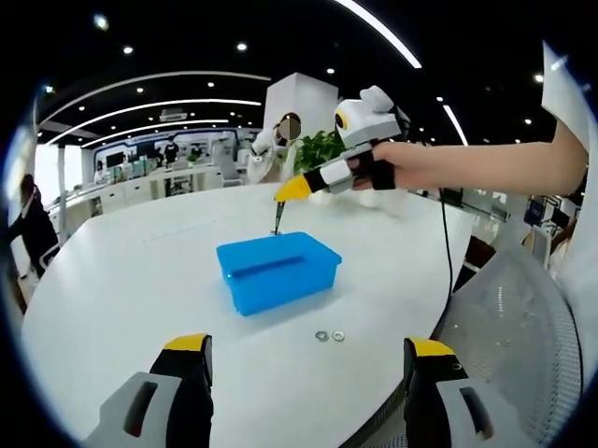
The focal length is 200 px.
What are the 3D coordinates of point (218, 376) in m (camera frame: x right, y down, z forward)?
(-0.094, 0.138, 0.153)

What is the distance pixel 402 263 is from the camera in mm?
406

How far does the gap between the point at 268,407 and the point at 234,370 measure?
0.056 meters

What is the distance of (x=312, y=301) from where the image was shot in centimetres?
28.1

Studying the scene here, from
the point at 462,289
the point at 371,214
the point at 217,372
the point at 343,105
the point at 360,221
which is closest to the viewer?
the point at 217,372

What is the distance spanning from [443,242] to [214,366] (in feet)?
2.268

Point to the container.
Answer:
(279,273)

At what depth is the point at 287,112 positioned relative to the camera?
8.419 feet

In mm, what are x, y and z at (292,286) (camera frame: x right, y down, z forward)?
(-22, 59, 263)

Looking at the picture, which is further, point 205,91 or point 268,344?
point 205,91

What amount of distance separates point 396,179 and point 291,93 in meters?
3.122

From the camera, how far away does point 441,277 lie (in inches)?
14.00

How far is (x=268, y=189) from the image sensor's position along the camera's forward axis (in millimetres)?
1015

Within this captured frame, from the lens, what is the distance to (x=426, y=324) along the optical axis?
0.784 feet

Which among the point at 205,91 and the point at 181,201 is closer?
the point at 181,201

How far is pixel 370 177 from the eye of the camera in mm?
241

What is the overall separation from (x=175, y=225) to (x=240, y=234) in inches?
9.54

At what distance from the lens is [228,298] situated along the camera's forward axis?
0.268 meters
